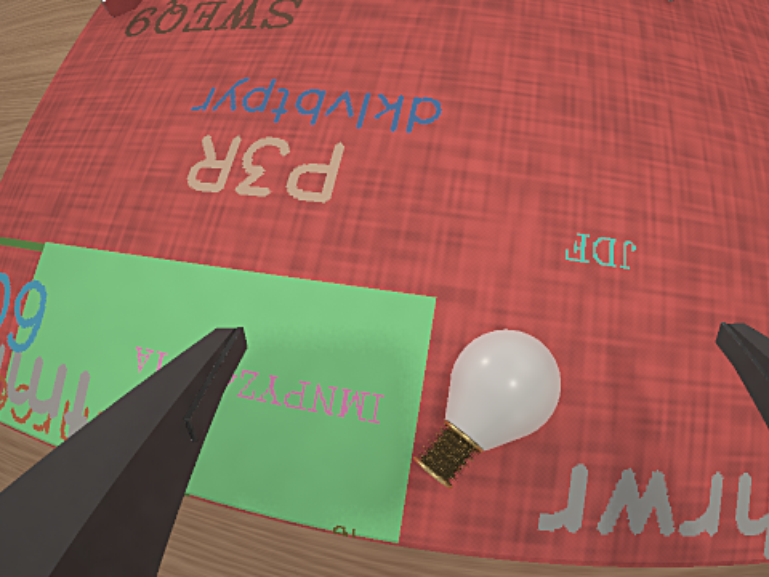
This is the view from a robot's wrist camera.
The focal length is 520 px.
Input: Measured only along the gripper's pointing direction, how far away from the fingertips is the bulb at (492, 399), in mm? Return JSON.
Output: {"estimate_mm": 16}
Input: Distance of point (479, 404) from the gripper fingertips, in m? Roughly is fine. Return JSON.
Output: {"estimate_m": 0.03}
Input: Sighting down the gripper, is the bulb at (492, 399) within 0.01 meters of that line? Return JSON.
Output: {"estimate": false}
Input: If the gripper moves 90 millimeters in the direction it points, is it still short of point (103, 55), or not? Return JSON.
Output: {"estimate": true}
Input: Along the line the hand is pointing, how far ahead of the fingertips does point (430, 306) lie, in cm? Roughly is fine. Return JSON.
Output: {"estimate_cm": 6}
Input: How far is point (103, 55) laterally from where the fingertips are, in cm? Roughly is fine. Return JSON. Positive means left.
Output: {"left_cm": 18}
